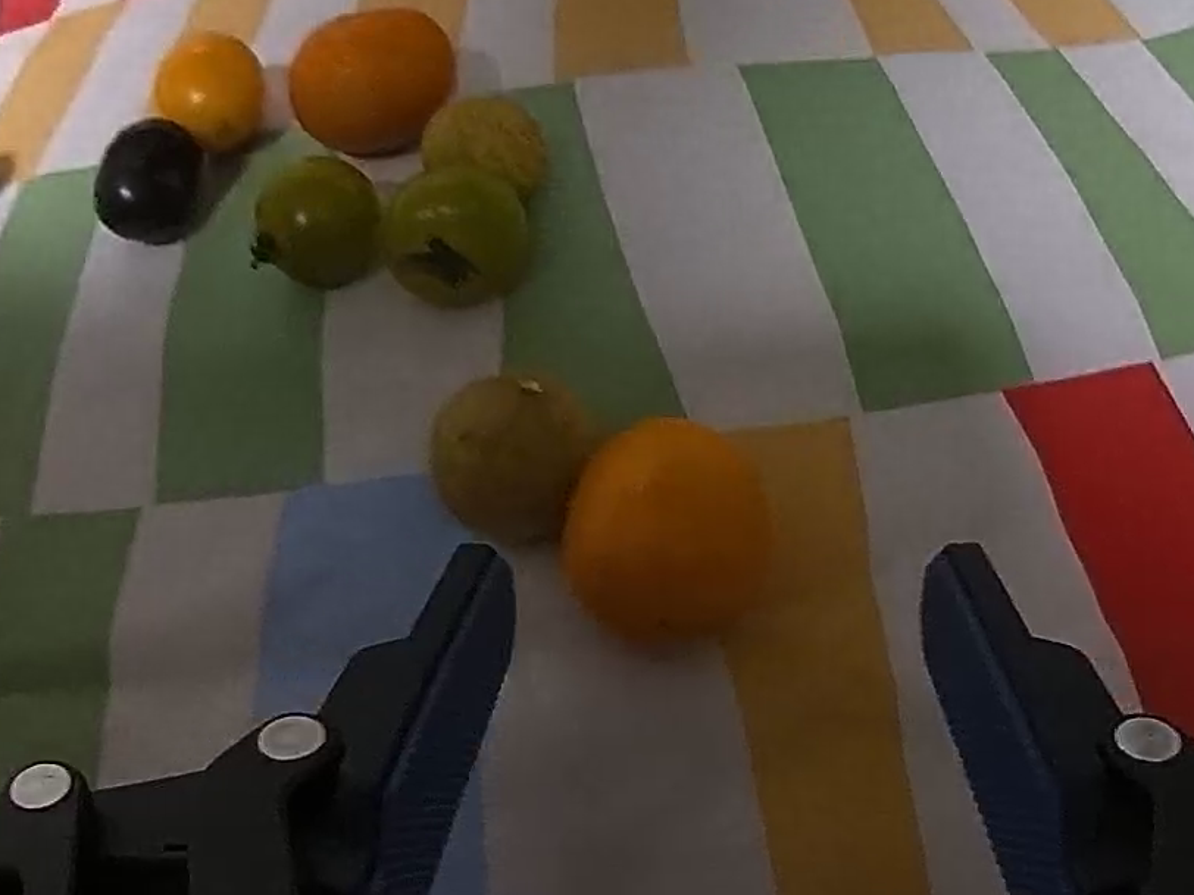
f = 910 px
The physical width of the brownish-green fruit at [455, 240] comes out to 1.1 inches.
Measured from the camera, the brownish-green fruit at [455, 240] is 6.6 inches away.
